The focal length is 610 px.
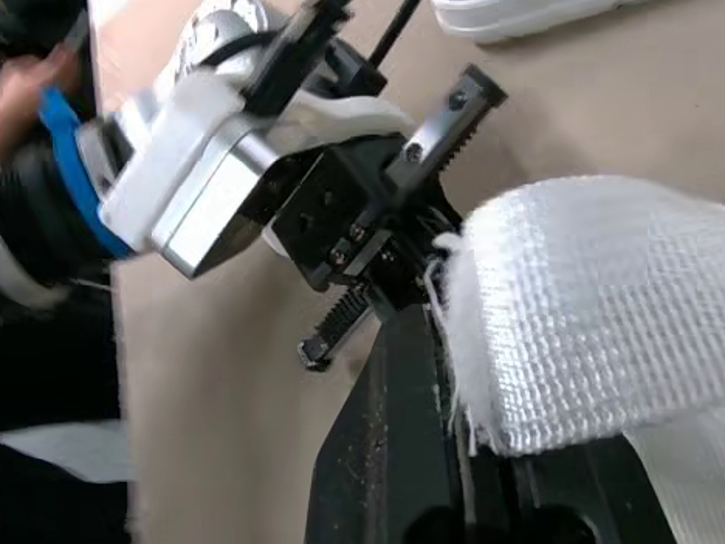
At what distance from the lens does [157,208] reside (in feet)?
0.469

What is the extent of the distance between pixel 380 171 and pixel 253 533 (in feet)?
0.515

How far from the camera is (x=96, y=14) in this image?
638 millimetres

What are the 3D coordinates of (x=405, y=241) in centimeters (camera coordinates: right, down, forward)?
(1.3, -0.9, 18.3)

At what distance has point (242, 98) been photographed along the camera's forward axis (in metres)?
0.144

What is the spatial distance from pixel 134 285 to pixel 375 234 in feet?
0.836

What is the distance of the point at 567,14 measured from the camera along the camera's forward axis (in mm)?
251

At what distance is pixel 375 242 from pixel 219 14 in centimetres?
12.2

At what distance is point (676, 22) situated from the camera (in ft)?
0.780

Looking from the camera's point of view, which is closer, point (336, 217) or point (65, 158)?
point (336, 217)

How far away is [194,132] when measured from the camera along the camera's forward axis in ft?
0.451

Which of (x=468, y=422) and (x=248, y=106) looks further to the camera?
(x=248, y=106)

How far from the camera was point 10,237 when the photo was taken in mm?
235

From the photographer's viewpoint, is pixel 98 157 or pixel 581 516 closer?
pixel 581 516

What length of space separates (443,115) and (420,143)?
0.010 meters

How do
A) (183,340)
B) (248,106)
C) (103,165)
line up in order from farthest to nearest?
(183,340), (103,165), (248,106)

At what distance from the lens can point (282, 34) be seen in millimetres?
145

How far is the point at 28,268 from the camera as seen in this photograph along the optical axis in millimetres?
241

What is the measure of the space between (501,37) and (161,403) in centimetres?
24.5

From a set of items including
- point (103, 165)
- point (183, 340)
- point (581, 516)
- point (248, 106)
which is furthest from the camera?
point (183, 340)

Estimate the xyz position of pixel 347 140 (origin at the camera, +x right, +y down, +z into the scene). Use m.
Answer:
(-0.004, -0.039, 0.182)

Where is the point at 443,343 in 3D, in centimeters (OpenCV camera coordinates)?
(0.9, 0.8, 7.0)
